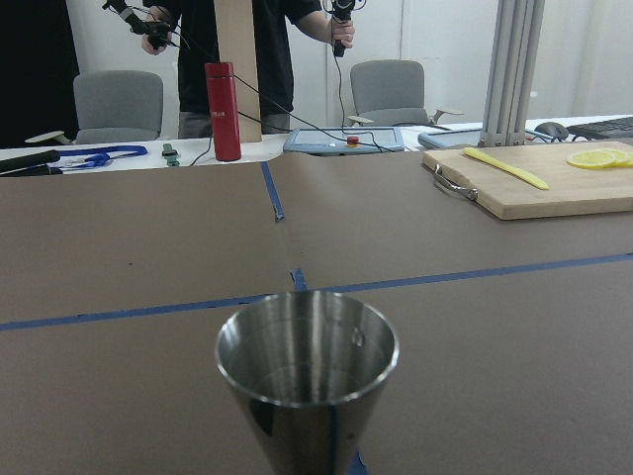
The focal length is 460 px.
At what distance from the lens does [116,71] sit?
202.1 cm

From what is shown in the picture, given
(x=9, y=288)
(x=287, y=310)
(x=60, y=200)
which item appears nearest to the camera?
(x=287, y=310)

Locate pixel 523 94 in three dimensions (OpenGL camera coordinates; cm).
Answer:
(32.5, 22.9, -72.2)

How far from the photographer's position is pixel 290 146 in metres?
1.132

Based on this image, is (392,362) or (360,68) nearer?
(392,362)

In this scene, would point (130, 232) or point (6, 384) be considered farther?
point (130, 232)

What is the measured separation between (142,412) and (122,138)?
6.635 feet

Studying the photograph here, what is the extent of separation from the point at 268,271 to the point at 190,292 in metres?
0.069

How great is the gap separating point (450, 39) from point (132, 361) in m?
2.737

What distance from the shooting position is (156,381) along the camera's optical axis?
0.279 m

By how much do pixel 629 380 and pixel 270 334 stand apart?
24.4cm

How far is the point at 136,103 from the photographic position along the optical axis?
2.032 meters

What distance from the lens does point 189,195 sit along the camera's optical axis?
23.18 inches

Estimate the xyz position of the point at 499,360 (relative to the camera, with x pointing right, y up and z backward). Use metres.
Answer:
(0.115, -0.076, -0.290)

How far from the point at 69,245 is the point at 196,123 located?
113.5 cm

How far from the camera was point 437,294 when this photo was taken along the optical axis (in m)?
0.363

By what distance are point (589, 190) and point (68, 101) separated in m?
2.258

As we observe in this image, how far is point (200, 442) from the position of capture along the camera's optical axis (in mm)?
237

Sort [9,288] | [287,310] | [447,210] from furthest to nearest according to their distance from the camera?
[447,210] → [9,288] → [287,310]

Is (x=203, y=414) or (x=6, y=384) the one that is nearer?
(x=203, y=414)

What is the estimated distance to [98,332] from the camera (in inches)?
12.78

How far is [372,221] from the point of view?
49.9cm

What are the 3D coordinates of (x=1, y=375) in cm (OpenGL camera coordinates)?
(-19.7, -8.5, -28.6)
